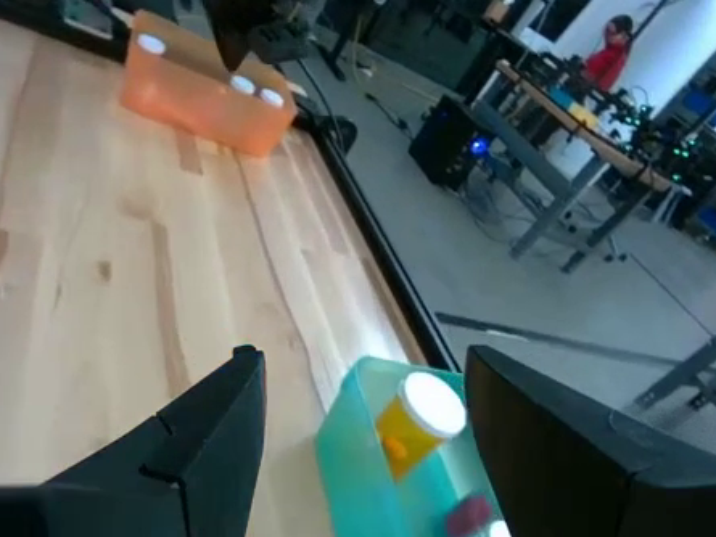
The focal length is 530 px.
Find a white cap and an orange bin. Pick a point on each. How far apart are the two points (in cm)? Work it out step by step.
White cap: pixel (433, 404), depth ≈ 33.5 cm
Orange bin: pixel (176, 89), depth ≈ 53.0 cm
Difference across the image ≈ 35.1 cm
Depth difference = 53.0 - 33.5 = 19.5 cm
Distance = sqrt(difference across the image^2 + depth difference^2) = sqrt(35.1^2 + 19.5^2) = 40.2 cm
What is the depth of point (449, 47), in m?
4.90
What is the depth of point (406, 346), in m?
0.48
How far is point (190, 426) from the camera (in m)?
0.07
